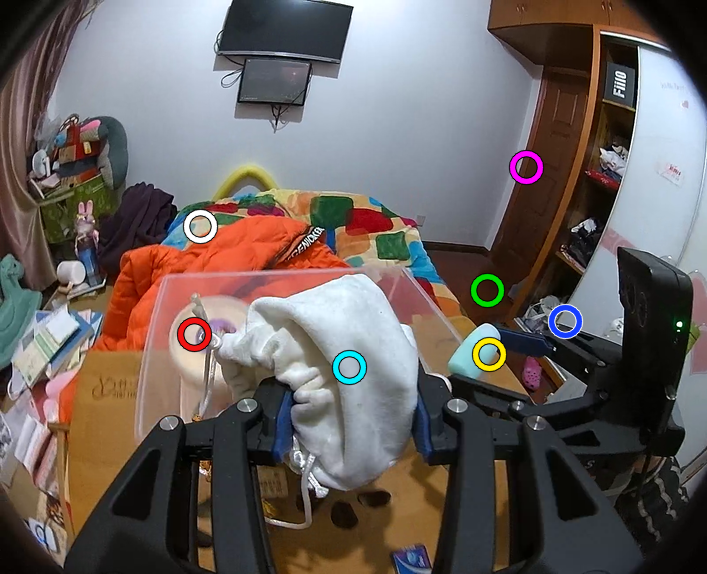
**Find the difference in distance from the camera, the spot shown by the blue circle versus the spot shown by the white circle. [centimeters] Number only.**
37.6

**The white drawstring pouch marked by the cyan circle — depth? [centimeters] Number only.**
8.3

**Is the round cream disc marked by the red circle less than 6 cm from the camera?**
no

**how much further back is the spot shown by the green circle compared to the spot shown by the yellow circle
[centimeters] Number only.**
171.7

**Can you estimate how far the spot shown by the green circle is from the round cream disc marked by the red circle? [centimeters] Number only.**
205.5

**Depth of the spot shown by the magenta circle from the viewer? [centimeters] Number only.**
182.0

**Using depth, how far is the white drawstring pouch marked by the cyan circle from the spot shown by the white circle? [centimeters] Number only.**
78.9

